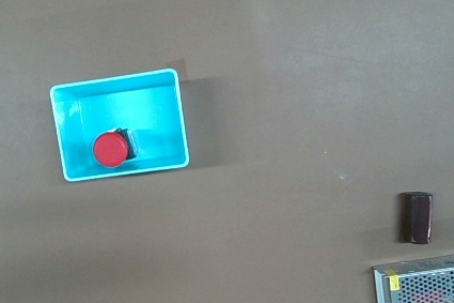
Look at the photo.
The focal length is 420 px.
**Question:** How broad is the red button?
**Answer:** ~37 millimeters.

